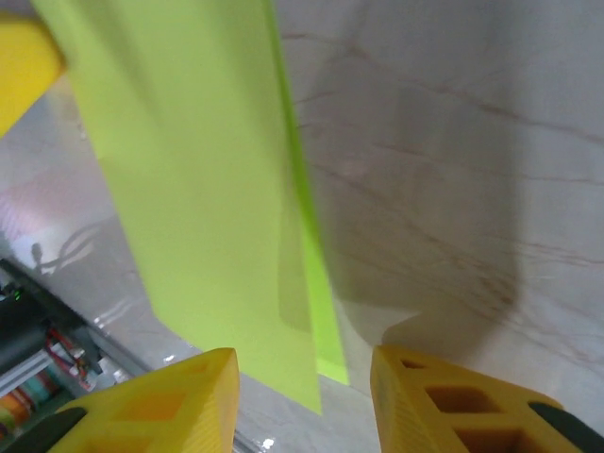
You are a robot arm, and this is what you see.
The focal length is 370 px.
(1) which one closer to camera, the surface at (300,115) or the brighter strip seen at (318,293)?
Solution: It's the surface at (300,115).
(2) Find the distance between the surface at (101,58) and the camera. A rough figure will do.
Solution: Roughly 11cm.
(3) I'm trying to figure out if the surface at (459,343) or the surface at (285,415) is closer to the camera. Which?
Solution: That would be the surface at (459,343).
